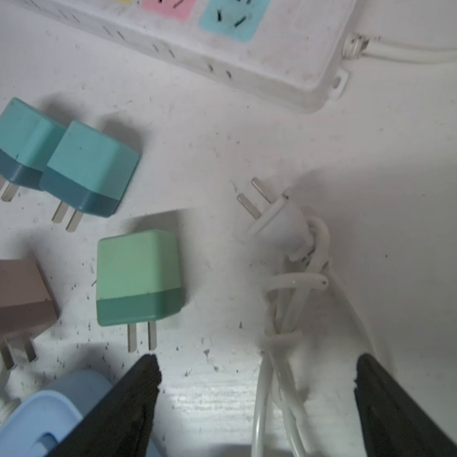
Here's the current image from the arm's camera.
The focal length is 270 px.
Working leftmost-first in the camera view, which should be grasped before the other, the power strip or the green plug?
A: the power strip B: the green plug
B

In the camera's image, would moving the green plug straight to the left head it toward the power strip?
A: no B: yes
A

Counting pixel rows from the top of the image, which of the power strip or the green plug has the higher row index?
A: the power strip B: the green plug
B

